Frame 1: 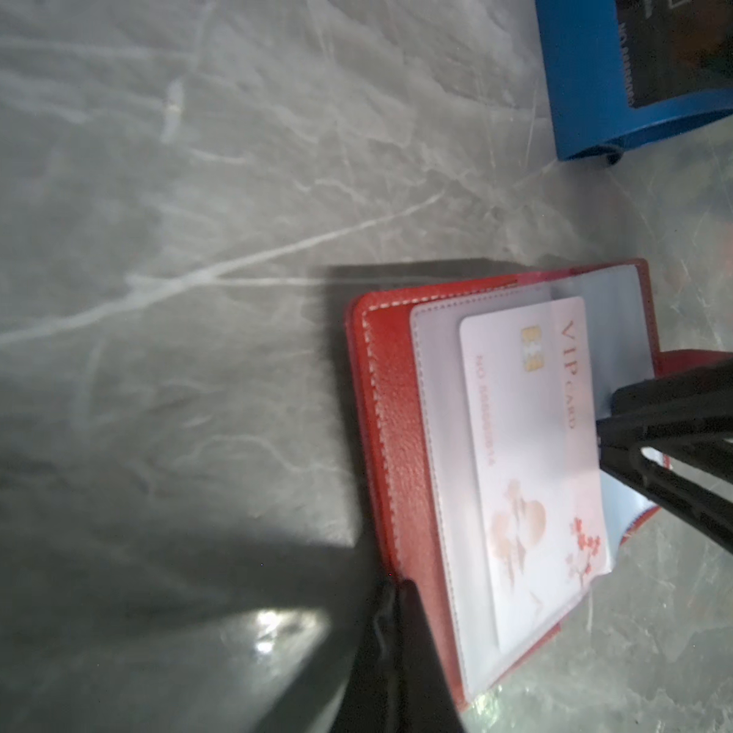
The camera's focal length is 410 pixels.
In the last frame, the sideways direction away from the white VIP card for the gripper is left.
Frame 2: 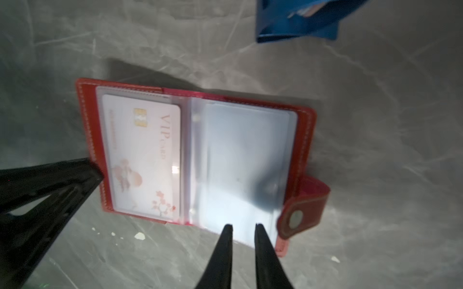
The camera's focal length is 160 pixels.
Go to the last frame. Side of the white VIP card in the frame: left.
